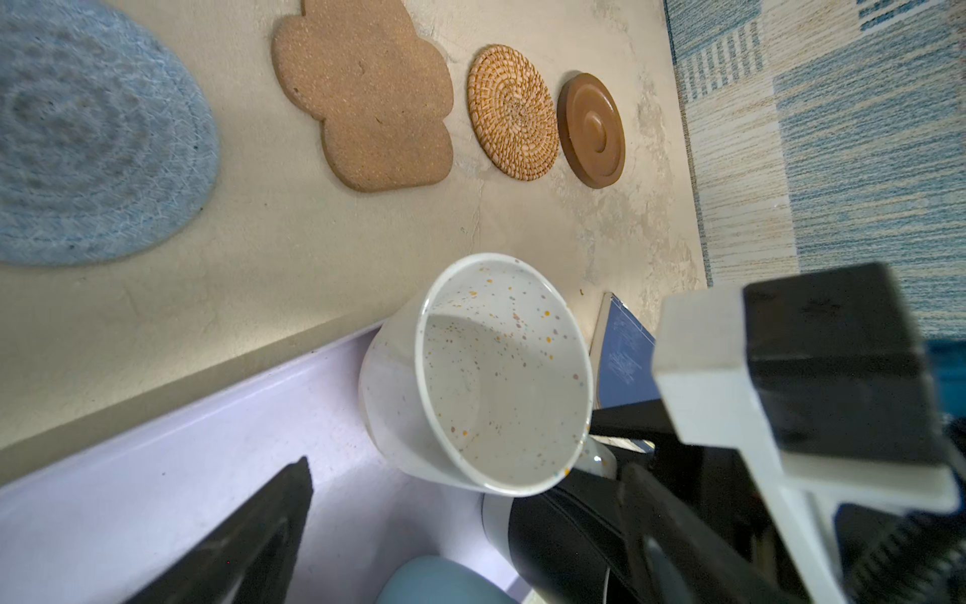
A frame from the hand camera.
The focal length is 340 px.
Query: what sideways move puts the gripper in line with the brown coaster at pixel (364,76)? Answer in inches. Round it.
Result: 2 in left.
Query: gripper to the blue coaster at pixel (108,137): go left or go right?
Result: Left.
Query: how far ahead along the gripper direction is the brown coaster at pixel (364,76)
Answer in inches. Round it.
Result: 7 in.
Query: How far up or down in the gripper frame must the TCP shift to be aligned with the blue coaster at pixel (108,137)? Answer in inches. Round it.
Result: 3 in up.
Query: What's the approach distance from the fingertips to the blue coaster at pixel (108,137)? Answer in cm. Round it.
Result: 9 cm.
